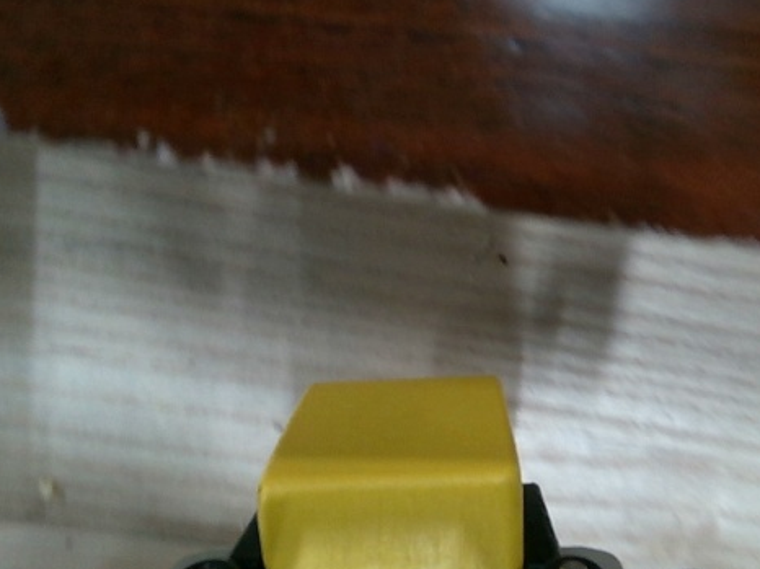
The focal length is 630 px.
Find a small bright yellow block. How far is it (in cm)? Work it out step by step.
Pixel: (390, 504)
Edge pixels: (260, 524), (521, 524)
Size in pixels = 521 - 260 = 261 px
Physical size ~ 4.8 cm
Distance = focal length * physical size / size in pixels = 630 * 4.8 / 261 = 11.6 cm
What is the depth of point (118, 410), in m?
0.185
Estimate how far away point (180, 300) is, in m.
0.180
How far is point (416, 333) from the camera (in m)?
0.180
